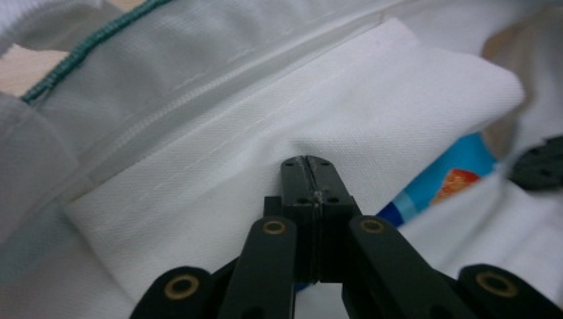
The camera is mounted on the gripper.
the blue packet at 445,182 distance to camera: 149 mm
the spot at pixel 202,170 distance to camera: 115 mm
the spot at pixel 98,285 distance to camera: 98 mm
